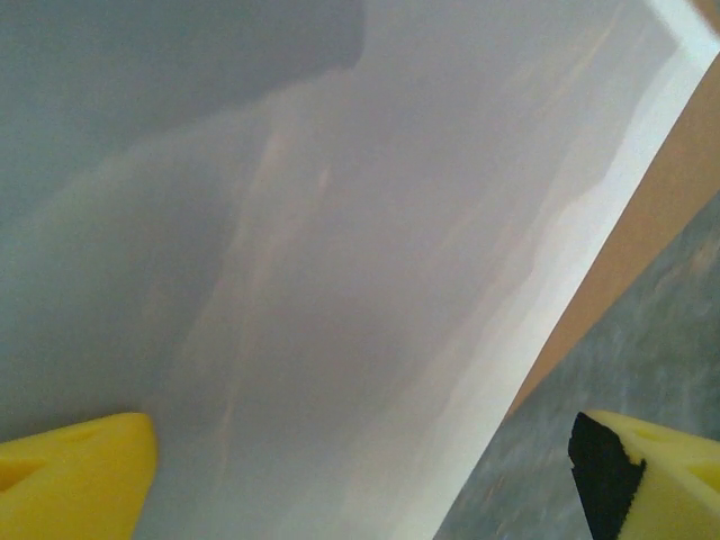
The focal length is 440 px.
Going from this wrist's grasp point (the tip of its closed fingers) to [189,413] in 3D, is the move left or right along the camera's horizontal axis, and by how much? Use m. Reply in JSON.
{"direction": "left", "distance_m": 0.039}

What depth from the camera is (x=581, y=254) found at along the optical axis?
14.0cm

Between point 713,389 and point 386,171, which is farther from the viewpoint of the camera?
point 713,389

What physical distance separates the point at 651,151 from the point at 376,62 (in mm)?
105

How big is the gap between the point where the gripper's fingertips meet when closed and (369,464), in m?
0.031

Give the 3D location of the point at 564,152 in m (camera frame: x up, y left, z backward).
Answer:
(0.036, -0.064, -0.134)

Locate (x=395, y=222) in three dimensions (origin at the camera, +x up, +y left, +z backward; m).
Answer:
(0.013, -0.011, -0.114)

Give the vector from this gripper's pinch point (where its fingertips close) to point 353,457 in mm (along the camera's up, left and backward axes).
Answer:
(-15, 1, -23)

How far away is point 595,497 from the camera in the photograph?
84mm

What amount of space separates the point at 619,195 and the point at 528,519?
11.1cm

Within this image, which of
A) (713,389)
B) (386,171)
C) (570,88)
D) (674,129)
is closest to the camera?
(386,171)

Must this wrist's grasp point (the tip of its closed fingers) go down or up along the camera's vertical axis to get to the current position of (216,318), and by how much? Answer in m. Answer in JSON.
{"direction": "up", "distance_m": 0.024}

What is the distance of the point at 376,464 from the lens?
119mm

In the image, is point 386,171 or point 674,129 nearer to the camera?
point 386,171

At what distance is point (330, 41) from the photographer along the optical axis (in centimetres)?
10.4

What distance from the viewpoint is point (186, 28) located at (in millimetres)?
92

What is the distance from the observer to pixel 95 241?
8.9 cm

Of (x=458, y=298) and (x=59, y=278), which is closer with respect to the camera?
(x=59, y=278)

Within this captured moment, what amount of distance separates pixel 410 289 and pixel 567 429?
3.17 inches

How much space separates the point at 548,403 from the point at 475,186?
2.99 inches

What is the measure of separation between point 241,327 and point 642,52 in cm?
15.2

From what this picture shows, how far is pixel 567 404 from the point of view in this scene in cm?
14.7

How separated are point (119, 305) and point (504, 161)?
0.105 metres

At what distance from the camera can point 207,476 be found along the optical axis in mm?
103

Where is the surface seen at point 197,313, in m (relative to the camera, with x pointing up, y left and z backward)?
(-0.009, 0.035, -0.098)

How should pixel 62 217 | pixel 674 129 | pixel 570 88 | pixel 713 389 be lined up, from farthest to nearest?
1. pixel 713 389
2. pixel 674 129
3. pixel 570 88
4. pixel 62 217

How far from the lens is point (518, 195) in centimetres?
12.8
